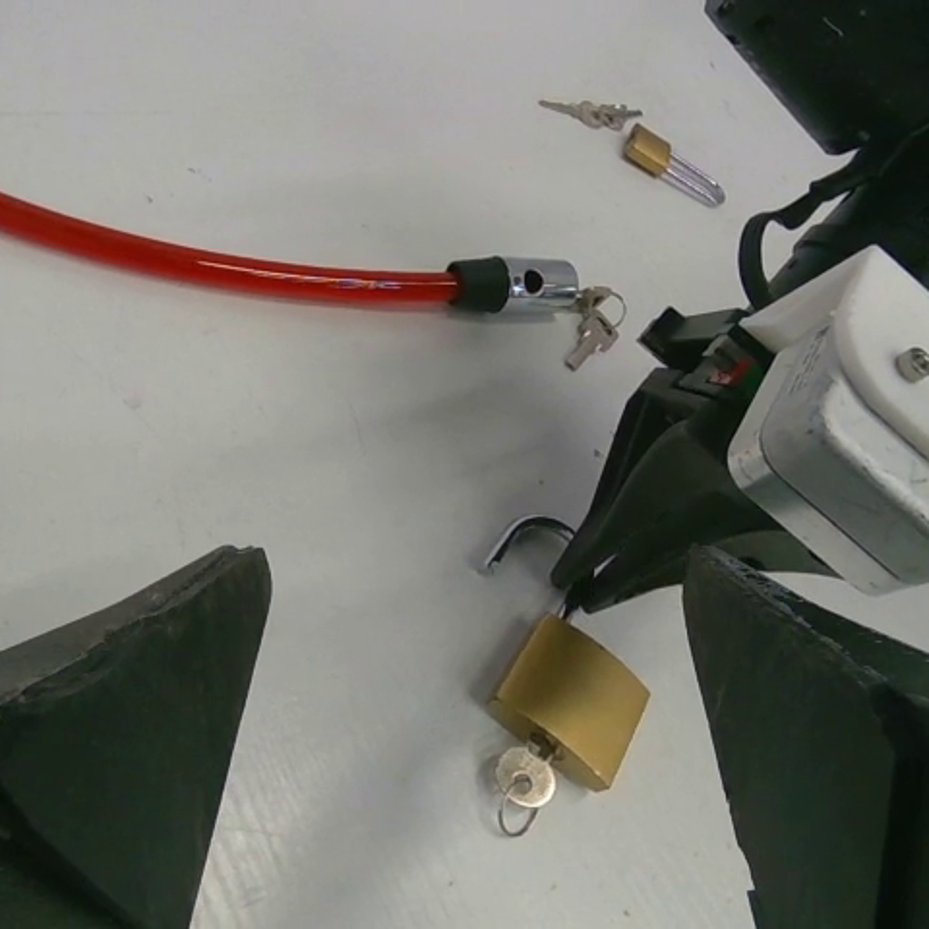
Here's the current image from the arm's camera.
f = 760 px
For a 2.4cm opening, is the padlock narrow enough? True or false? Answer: false
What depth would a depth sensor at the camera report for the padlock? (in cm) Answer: approximately 24.8cm
